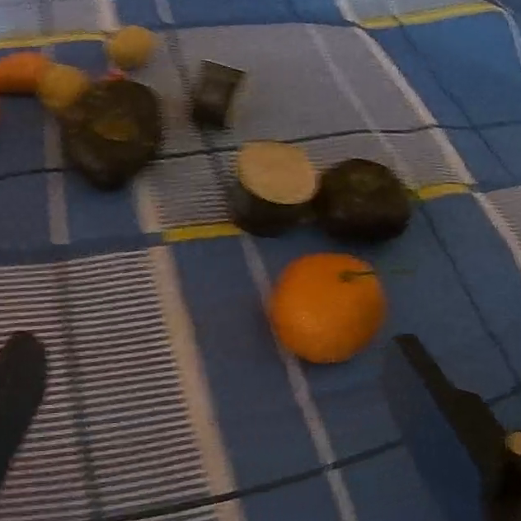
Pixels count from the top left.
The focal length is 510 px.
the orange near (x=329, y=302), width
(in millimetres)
It's about 42 millimetres across.

